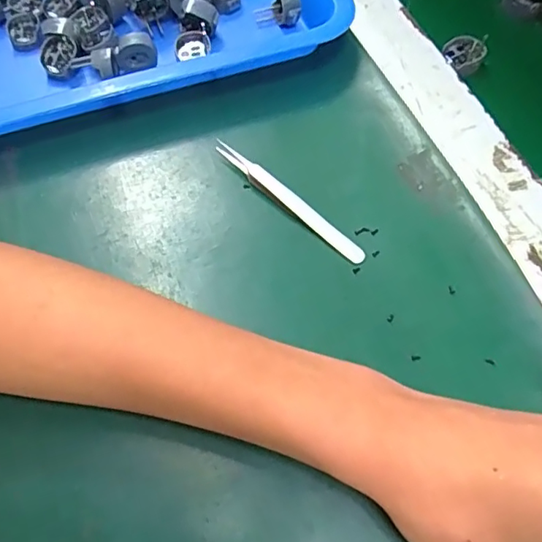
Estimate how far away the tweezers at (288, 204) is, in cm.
31.4
